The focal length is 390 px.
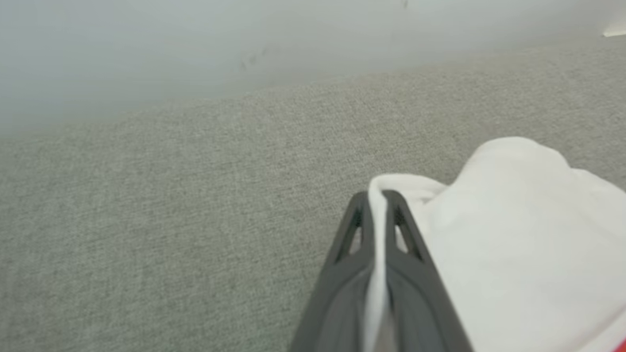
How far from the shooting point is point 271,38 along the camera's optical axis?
0.46 m

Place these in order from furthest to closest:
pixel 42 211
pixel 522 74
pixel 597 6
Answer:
pixel 597 6 > pixel 522 74 > pixel 42 211

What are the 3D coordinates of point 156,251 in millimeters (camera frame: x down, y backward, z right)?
(29, -166, -61)

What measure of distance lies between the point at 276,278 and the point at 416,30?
43.8 cm

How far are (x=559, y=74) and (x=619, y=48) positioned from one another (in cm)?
8.7

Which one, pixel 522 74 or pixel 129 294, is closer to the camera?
pixel 129 294

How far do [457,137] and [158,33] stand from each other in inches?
13.72

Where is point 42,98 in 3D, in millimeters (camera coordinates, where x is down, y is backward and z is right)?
(-86, -456, -294)

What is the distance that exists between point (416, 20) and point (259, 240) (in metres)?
0.42

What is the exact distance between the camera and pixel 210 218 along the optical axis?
0.17 metres

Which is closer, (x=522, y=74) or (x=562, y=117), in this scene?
(x=562, y=117)

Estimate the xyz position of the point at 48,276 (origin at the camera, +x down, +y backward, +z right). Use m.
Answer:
(0.038, -0.162, -0.099)

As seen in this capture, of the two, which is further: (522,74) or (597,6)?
(597,6)

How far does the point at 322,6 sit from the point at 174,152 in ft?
0.99

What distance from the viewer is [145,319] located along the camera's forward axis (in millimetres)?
147

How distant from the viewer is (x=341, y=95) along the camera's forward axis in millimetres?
243

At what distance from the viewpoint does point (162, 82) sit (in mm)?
474

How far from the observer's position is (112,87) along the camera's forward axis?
0.47m

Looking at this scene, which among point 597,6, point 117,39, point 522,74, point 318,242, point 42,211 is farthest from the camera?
point 597,6

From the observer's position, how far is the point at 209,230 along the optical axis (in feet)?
0.56

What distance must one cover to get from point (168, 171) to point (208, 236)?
0.157 feet

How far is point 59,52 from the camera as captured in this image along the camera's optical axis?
41.6cm

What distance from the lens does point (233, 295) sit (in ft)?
0.49
